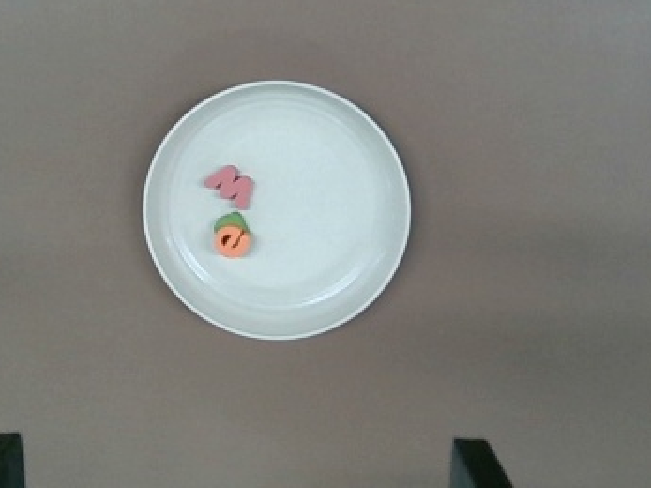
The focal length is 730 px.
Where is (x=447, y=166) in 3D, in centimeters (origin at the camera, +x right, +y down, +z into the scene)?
(9.2, -6.0, 55.4)

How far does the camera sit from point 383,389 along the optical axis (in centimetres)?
60.5

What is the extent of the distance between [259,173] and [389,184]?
0.10 meters

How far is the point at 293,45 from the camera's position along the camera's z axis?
20.72 inches

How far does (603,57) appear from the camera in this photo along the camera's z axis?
0.54 m

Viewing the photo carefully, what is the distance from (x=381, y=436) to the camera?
61.7 centimetres

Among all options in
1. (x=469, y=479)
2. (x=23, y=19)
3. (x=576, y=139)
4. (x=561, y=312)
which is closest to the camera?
(x=469, y=479)

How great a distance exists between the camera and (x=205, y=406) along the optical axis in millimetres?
606

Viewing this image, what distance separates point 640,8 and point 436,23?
14.9 cm

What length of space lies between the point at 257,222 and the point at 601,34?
0.29 metres

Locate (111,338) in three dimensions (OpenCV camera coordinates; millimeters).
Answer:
(-174, 76, 587)

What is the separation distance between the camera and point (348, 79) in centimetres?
53.4

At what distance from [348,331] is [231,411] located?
0.12 m

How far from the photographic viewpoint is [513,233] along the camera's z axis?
1.873 feet

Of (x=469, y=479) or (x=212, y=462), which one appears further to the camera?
(x=212, y=462)

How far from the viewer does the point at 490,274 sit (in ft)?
1.90

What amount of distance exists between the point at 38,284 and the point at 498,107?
38.4 centimetres

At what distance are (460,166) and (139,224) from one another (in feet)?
0.82

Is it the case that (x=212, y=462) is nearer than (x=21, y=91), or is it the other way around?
(x=21, y=91)

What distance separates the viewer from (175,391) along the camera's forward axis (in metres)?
0.60

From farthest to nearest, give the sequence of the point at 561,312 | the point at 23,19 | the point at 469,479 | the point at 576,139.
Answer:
the point at 561,312
the point at 576,139
the point at 23,19
the point at 469,479

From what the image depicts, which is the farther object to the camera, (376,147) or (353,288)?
(353,288)

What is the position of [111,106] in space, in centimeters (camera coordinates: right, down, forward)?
(-16.1, -10.4, 53.5)
